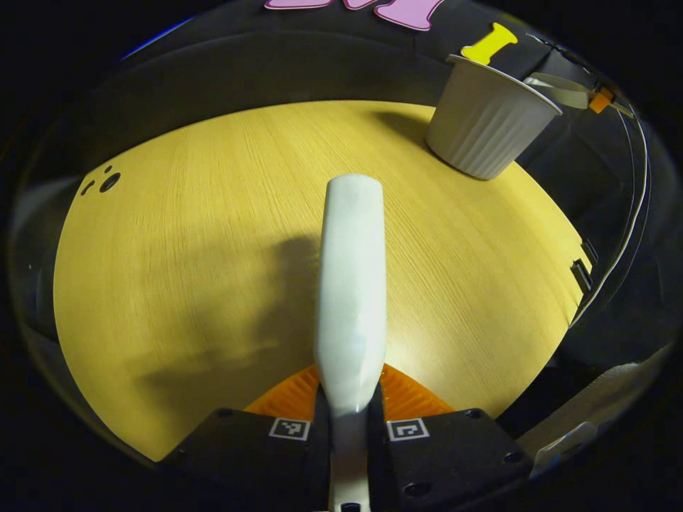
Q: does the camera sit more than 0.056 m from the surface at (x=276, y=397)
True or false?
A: True
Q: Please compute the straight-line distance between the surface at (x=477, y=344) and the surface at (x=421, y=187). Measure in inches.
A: 9.0 in
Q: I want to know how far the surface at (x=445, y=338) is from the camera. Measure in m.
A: 0.193 m
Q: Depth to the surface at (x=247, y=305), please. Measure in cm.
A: 18.1 cm
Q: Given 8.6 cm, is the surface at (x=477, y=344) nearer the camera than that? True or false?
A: False
